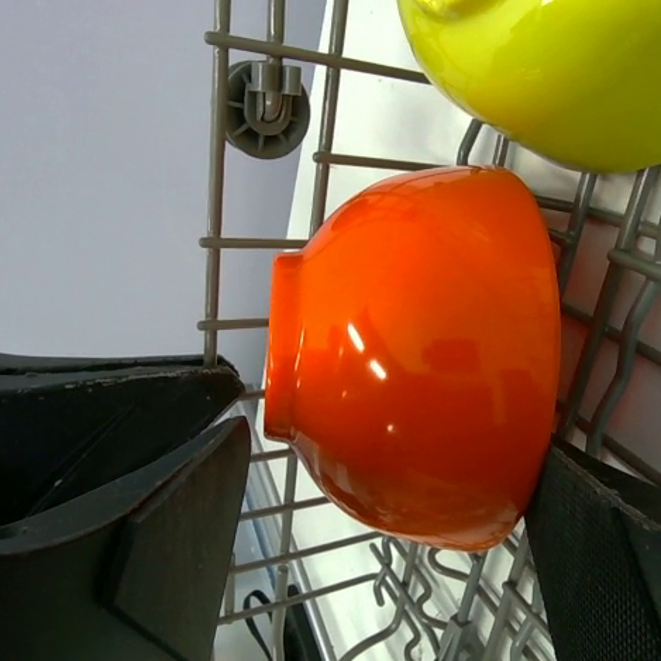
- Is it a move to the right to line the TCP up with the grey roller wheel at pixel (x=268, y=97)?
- no
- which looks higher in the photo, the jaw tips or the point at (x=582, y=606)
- the jaw tips
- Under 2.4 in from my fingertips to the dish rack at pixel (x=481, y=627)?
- no
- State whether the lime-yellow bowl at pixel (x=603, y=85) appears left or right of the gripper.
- right
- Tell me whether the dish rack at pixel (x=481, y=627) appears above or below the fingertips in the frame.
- below
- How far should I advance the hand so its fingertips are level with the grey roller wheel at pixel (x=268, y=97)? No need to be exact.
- 8 cm
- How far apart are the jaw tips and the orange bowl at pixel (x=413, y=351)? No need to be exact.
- 5 cm
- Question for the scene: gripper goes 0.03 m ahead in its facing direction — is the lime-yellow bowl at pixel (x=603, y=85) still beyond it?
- no
